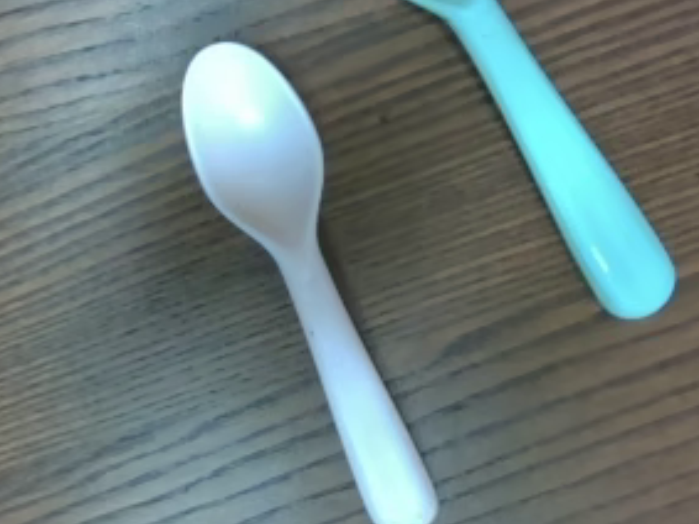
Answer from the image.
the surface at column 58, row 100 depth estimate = 20.7cm
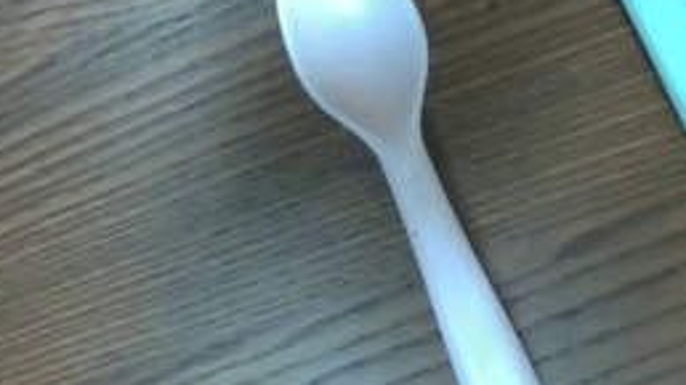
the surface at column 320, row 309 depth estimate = 24.3cm
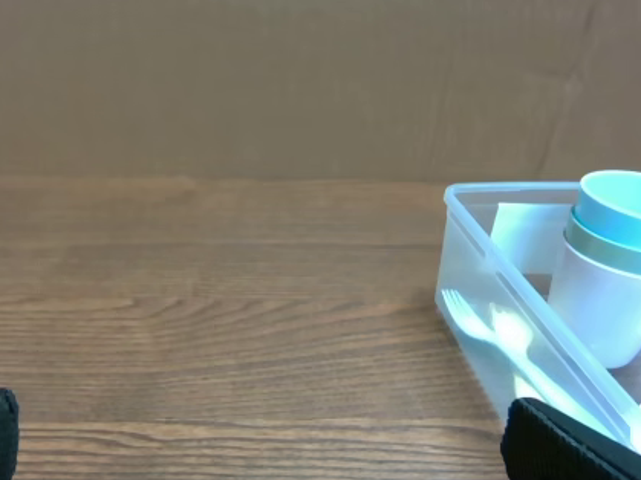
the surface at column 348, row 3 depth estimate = 52.3cm
